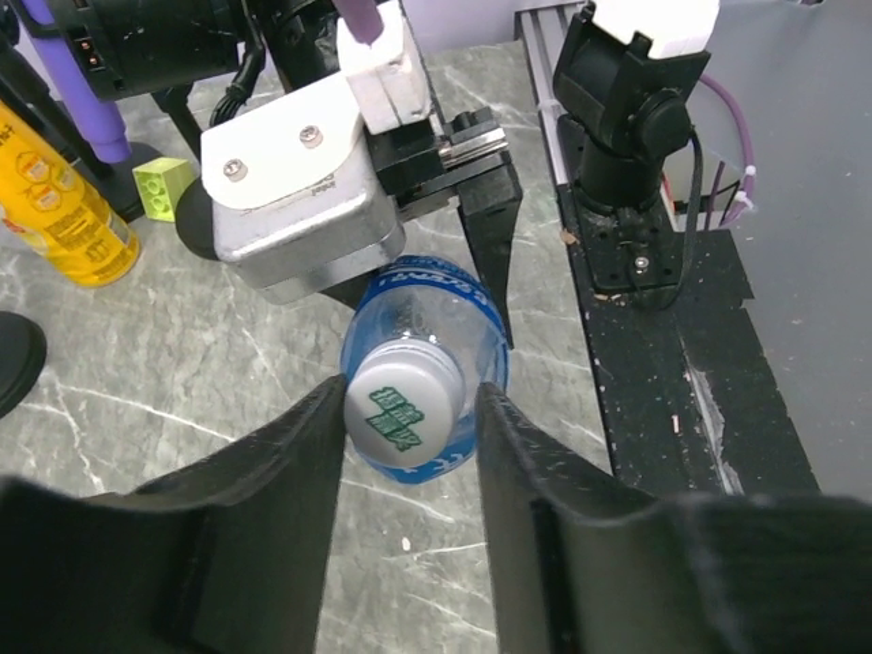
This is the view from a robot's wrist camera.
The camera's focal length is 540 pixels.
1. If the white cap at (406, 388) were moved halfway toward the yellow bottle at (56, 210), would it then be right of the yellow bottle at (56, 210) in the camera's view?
yes
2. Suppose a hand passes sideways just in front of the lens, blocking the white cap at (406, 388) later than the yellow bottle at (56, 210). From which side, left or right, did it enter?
left
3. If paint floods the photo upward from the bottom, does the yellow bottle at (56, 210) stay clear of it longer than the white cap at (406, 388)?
yes
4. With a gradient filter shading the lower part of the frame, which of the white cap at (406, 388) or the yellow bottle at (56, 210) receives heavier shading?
the white cap
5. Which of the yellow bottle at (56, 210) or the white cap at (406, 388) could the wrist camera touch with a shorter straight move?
the white cap
